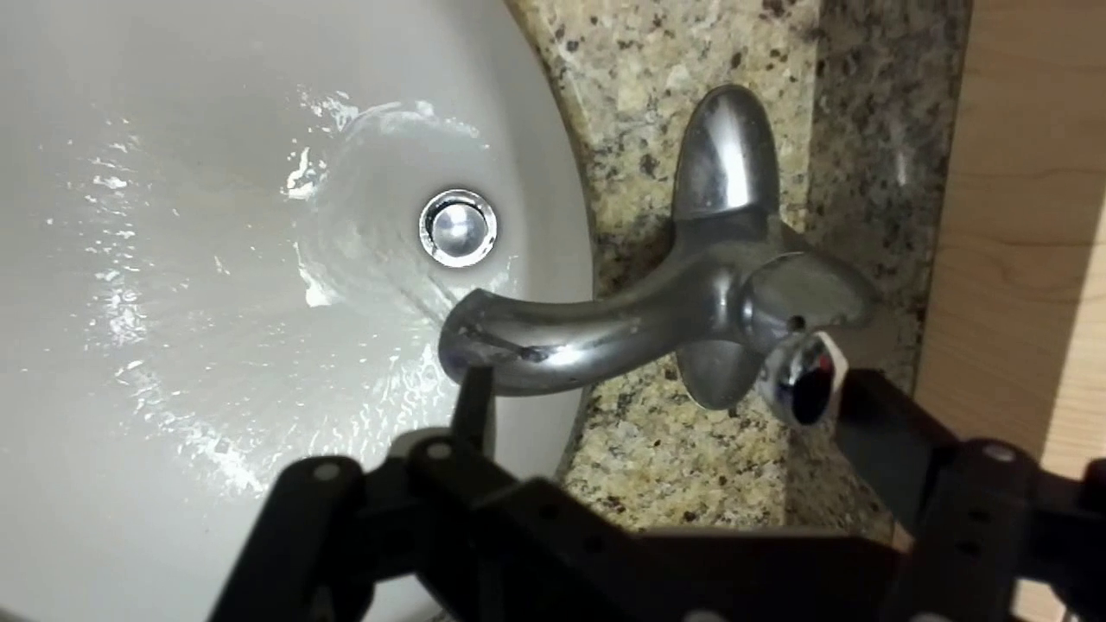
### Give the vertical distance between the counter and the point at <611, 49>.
0.0 cm

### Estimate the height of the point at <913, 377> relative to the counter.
8.1 cm

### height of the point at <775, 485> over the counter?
0.0 cm

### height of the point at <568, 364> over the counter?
7.8 cm

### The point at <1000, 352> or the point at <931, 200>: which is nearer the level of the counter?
the point at <931, 200>

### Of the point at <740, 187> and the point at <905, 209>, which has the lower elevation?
the point at <740, 187>

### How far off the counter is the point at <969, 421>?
11.0 cm

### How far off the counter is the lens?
27.5 cm

